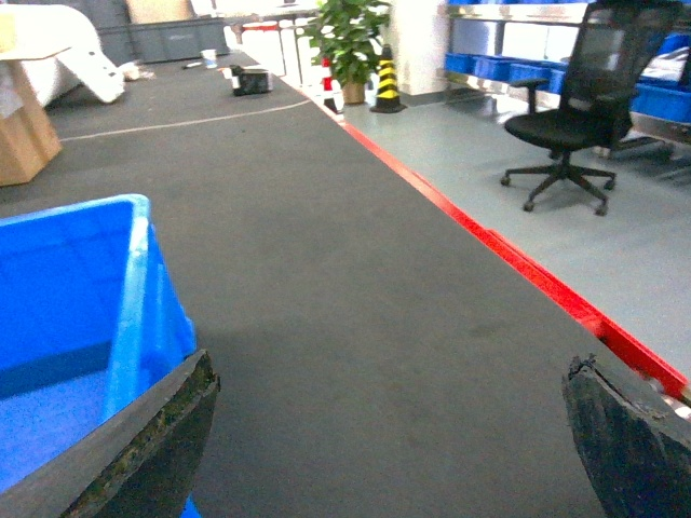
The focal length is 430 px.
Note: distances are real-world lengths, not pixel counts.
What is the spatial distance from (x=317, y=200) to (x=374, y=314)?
36.1cm

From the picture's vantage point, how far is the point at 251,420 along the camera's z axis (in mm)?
402

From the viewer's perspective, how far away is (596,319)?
50.9 centimetres

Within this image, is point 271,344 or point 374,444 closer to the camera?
point 374,444

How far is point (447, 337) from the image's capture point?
0.482m

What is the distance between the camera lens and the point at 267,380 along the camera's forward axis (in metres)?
0.442

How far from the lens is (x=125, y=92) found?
186.5 cm

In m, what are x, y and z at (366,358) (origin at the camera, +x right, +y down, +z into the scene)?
(0.014, 0.098, 0.461)

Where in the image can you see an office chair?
[583, 108]

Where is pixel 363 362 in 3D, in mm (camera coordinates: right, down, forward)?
(10, 100, 458)

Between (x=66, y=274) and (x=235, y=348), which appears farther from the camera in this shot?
(x=235, y=348)

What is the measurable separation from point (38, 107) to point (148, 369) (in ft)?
3.805

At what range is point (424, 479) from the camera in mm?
348

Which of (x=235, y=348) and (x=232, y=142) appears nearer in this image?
(x=235, y=348)

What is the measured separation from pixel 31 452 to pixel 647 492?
0.464 metres

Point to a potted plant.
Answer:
[351, 44]

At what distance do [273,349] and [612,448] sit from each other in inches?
16.72

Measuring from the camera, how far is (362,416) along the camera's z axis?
40.1cm

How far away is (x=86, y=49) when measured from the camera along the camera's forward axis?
5.261ft
